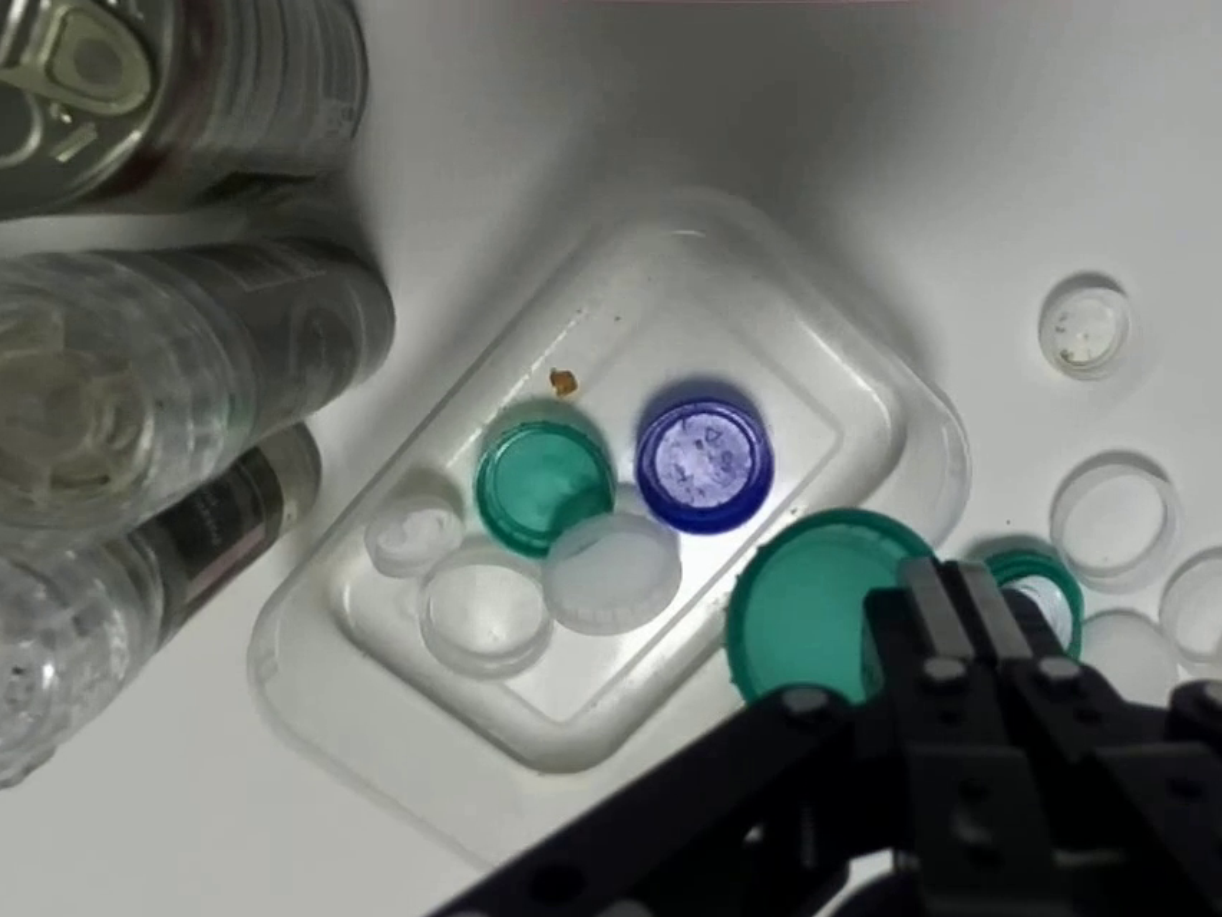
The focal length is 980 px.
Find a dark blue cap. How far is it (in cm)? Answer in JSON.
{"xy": [707, 457], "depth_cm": 28.5}
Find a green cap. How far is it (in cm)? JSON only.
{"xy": [541, 475], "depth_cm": 28.1}
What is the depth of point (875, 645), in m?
0.139
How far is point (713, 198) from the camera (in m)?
0.273
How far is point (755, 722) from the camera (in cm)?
11.9
